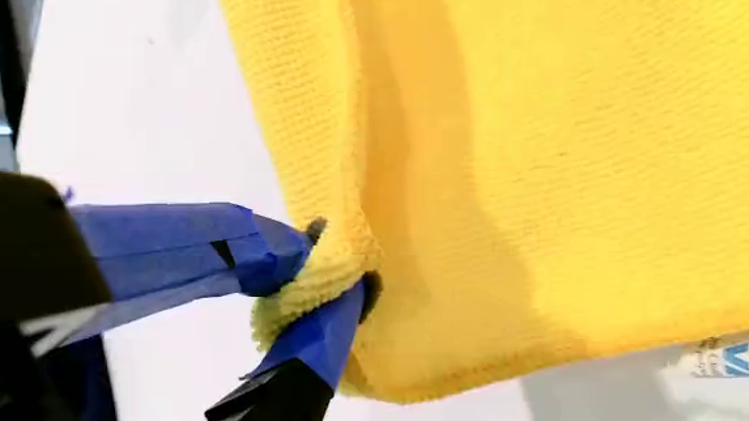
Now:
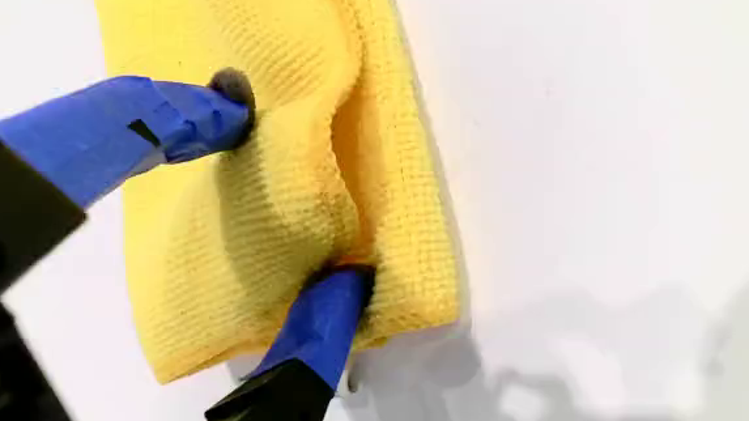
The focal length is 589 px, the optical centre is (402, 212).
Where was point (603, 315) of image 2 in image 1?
out of view
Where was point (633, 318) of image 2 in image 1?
out of view
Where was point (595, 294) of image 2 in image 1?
out of view
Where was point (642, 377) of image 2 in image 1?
out of view
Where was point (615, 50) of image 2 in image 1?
out of view
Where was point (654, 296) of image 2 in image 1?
out of view
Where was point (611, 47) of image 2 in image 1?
out of view
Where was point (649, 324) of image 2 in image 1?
out of view
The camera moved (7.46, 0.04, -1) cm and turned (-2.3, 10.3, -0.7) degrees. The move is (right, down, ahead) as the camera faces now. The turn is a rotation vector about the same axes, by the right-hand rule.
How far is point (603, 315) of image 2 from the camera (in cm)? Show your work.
In image 1: out of view, so can't triangulate
Depth ≈ 12.4 cm
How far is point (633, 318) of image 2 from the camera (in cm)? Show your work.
In image 1: out of view, so can't triangulate
Depth ≈ 12.1 cm
